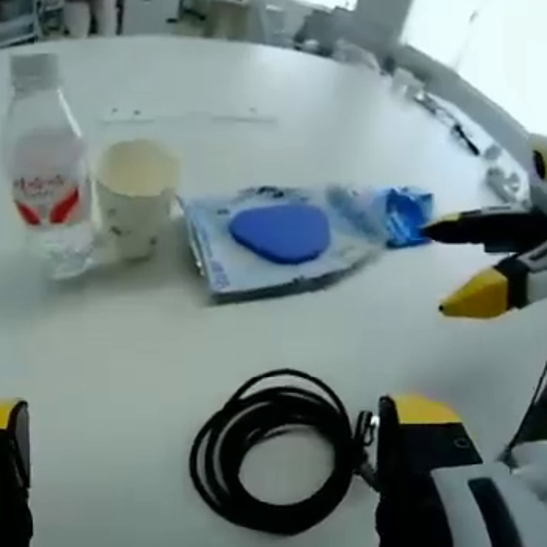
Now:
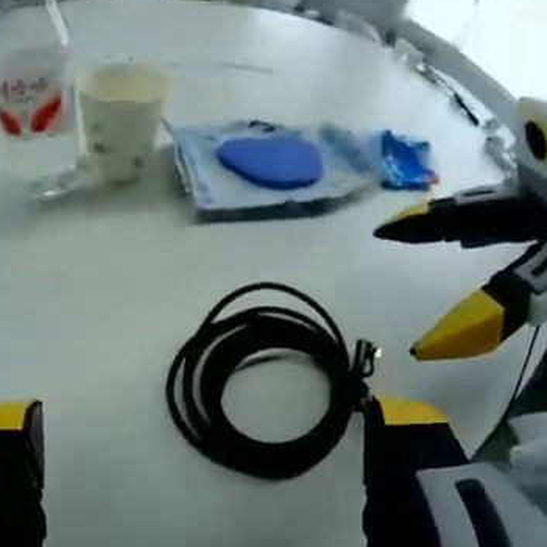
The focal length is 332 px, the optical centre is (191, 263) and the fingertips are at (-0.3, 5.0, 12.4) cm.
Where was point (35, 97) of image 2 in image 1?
[52, 191]
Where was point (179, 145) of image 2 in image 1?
[193, 223]
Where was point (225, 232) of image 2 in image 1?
[239, 312]
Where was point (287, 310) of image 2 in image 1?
[298, 390]
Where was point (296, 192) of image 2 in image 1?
[306, 266]
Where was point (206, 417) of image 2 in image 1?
[225, 486]
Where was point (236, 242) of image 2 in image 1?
[249, 321]
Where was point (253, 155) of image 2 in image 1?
[264, 227]
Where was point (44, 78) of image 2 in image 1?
[60, 175]
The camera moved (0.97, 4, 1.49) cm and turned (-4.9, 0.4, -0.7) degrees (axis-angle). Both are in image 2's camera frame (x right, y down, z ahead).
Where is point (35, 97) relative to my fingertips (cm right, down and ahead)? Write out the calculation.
Match in image 1: (52, 191)
Lens distortion: too large to triangulate
Depth: about 16.7 cm
Right of the camera: about -9.5 cm
Down from the camera: about -10.1 cm
Offset = (right, down, depth) - fingertips = (-9.5, -10.1, 16.7) - (-0.3, 5.0, 12.4) = (-9.2, -15.1, 4.3) cm
Is that point where the fingertips would close? no
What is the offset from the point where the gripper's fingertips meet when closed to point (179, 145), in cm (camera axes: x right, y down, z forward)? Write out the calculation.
Match in image 1: (193, 223)
Lens distortion: too large to triangulate
Depth: about 26.4 cm
Right of the camera: about -1.0 cm
Down from the camera: about -9.8 cm
Offset = (right, down, depth) - fingertips = (-1.0, -9.8, 26.4) - (-0.3, 5.0, 12.4) = (-0.7, -14.8, 14.0) cm
Is that point where the fingertips would close? no
